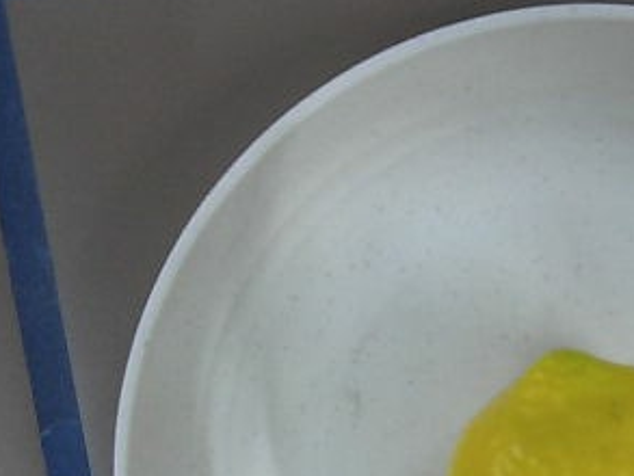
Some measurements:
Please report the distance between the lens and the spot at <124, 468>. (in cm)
21.1 cm.

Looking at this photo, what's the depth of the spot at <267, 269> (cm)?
22.5 cm.

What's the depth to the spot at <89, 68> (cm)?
23.6 cm.

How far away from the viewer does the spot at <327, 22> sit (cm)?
23.1 cm.

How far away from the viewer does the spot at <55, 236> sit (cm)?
23.9 cm.

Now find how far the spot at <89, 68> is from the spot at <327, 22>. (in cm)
5.4 cm.

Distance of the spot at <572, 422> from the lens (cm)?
17.7 cm.

